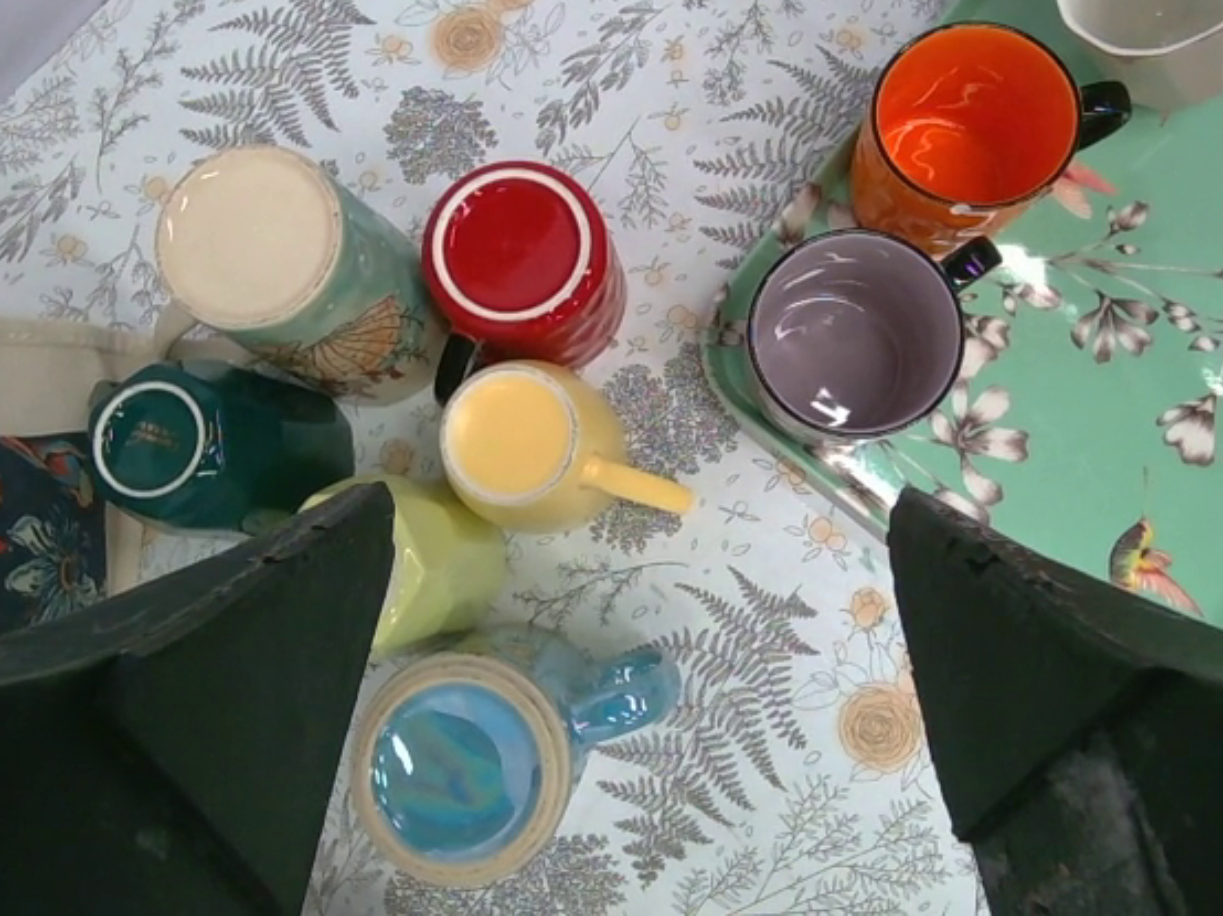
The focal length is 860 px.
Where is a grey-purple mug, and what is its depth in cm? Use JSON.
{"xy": [855, 341], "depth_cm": 43.5}
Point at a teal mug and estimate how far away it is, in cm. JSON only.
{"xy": [197, 442], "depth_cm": 33.9}
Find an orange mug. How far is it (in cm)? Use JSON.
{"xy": [979, 120], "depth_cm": 42.3}
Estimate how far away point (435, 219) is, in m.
0.378
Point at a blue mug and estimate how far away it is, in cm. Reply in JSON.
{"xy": [473, 744], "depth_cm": 31.6}
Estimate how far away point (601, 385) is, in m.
0.450
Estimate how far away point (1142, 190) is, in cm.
44.6
